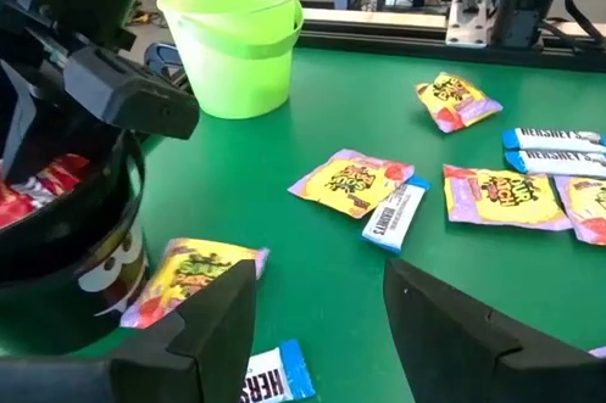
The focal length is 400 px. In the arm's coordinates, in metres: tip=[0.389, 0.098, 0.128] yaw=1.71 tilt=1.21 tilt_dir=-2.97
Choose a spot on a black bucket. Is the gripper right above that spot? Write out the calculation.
Black bucket: at (42, 280)
Going straight down, the gripper lands: below the image
Offset right in the image ≈ -0.133 m
Offset up in the image ≈ 0.049 m
Image right, in the arm's axes = (cos(yaw), sin(yaw)) = (cos(1.71), sin(1.71)) = (-0.139, 0.990)
Image up, in the arm's axes = (-sin(yaw), cos(yaw)) = (-0.990, -0.139)
Move = offset right × image right + offset up × image up = -0.133 × (-0.139, 0.990) + 0.049 × (-0.990, -0.139) = (-0.030, -0.138) m
New position = tip + move = (0.389, 0.098) + (-0.030, -0.138) = (0.359, -0.040) m
Distance to move = √((-0.030)² + (-0.138)²) = 0.141 m
Lined up (within 0.02 m)? 0.141 ≥ 0.02, so no
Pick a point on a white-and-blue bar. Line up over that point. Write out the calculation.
White-and-blue bar: at (276, 378)
Going straight down, the gripper lands: below the image
Offset right in the image ≈ -0.027 m
Offset up in the image ≈ 0.035 m
Image right, in the arm's axes = (cos(yaw), sin(yaw)) = (cos(1.71), sin(1.71)) = (-0.139, 0.990)
Image up, in the arm's axes = (-sin(yaw), cos(yaw)) = (-0.990, -0.139)
Move = offset right × image right + offset up × image up = -0.027 × (-0.139, 0.990) + 0.035 × (-0.990, -0.139) = (-0.031, -0.032) m
New position = tip + move = (0.389, 0.098) + (-0.031, -0.032) = (0.358, 0.066) m
Distance to move = √((-0.031)² + (-0.032)²) = 0.045 m
Lined up before the move (within 0.02 m)? 0.045 ≥ 0.02, so no
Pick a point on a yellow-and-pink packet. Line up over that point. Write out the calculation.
Yellow-and-pink packet: at (189, 274)
Going straight down, the gripper lands: below the image
Offset right in the image ≈ -0.088 m
Offset up in the image ≈ 0.106 m
Image right, in the arm's axes = (cos(yaw), sin(yaw)) = (cos(1.71), sin(1.71)) = (-0.139, 0.990)
Image up, in the arm's axes = (-sin(yaw), cos(yaw)) = (-0.990, -0.139)
Move = offset right × image right + offset up × image up = -0.088 × (-0.139, 0.990) + 0.106 × (-0.990, -0.139) = (-0.093, -0.102) m
New position = tip + move = (0.389, 0.098) + (-0.093, -0.102) = (0.296, -0.004) m
Distance to move = √((-0.093)² + (-0.102)²) = 0.138 m
Lined up before the move (within 0.02 m)? 0.138 ≥ 0.02, so no
